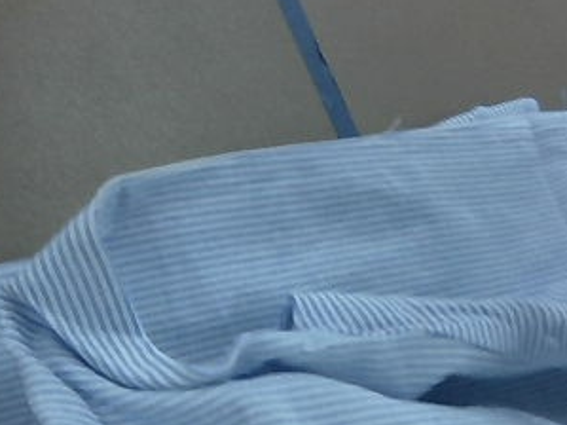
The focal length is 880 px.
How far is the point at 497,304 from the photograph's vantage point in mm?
272

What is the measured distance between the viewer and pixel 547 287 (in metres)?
0.314

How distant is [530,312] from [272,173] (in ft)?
0.298

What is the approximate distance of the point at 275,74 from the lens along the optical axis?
0.337m

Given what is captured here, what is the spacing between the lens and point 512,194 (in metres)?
0.329

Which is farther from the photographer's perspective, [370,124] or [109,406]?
[370,124]

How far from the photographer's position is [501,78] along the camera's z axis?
38.7 centimetres

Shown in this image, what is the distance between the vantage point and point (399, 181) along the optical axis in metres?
0.304

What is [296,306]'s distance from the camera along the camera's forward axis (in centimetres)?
26.0

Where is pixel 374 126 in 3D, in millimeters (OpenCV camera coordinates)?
(35, -33, 344)

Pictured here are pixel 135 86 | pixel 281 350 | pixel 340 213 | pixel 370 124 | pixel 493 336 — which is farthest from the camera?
pixel 370 124

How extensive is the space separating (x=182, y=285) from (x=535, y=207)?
0.480 feet

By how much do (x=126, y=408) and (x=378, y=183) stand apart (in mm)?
121

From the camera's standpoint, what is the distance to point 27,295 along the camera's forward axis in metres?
0.234

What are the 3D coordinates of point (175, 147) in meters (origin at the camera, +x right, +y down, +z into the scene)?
(-0.037, -0.022, 0.304)

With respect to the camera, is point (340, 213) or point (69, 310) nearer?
point (69, 310)

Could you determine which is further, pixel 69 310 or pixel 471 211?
pixel 471 211

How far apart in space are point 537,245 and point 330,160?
0.281 ft

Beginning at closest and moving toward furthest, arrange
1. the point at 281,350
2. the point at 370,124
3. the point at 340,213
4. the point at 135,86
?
the point at 281,350
the point at 340,213
the point at 135,86
the point at 370,124

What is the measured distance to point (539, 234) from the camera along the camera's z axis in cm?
32.6

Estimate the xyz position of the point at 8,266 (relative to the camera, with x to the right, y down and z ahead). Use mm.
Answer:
(-76, 15, 241)

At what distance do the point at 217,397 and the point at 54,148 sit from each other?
0.345 ft

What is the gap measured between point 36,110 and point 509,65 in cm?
20.7
